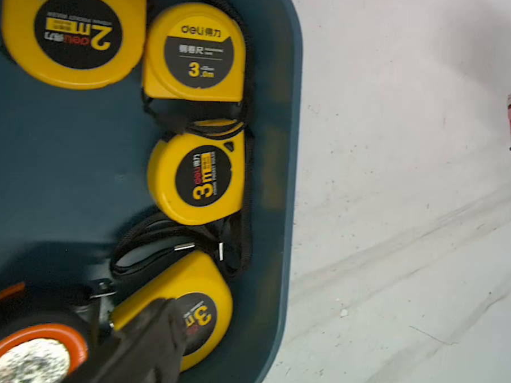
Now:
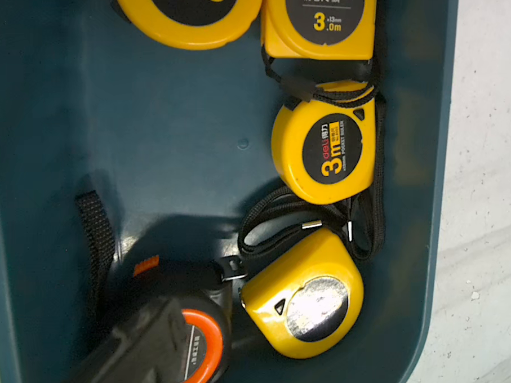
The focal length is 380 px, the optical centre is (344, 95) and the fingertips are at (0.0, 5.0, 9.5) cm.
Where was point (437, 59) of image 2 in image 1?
[288, 102]
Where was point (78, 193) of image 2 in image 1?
out of view
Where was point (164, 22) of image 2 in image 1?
[50, 65]
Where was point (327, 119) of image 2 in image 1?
[199, 149]
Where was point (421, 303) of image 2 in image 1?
[277, 314]
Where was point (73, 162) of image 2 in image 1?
out of view
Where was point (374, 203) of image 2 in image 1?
[242, 224]
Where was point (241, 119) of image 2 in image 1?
[118, 150]
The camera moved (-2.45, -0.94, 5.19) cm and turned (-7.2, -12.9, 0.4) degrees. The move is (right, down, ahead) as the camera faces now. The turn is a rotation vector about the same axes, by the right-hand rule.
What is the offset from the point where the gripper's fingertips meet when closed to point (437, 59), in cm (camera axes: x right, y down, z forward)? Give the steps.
Match in image 1: (288, 102)
Lens distortion: small
Corrected for the turn = (288, 102) rotated by (7.2, 12.9, -0.4) degrees = (374, 54)
Shift in x = 374 − 437 = -63 px
Pixels from centre = 374 − 344 = 30 px
Depth = (focal length × move right − pixels from centre × move ahead) / shift = (380 × (-2.45) − 30 × 5.19) / (-63) = (-931 − 155.7) / (-63) = -1086.7 / (-63) = 17.2 cm
Right of the camera = (x − centre x) × depth / focal length = (437 − 344) × 17.2 / 380 = 4.2 cm
Down from the camera = (y − centre y) × depth / focal length = (59 − 95) × 17.2 / 380 = -1.6 cm
From the fingertips = (right, down, depth) − fingertips = (4.2, -1.6, 17.2) − (0.0, 5.0, 9.5) = (4.2, -6.6, 7.7) cm
Would the fingertips close on that exact spot? no
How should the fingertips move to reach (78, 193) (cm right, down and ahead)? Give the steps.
Match in image 1: out of view, so can't triangulate
Depth by eye ≈ 16.6 cm
Right of the camera ≈ -11.7 cm
Down from the camera ≈ 4.0 cm
From the fingertips = (right, down, depth) − fingertips = (-11.7, 4.0, 16.6) − (0.0, 5.0, 9.5) = (-11.7, -1.0, 7.1) cm
Would the fingertips close on that exact spot? no
